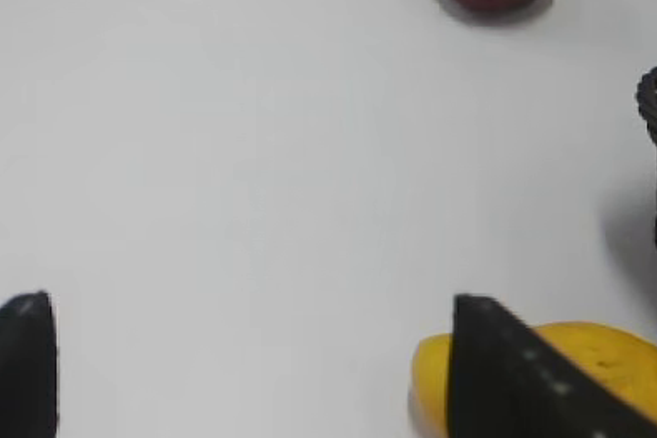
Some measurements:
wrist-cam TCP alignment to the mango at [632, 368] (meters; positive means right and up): 0.161, -0.139
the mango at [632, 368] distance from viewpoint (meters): 0.339
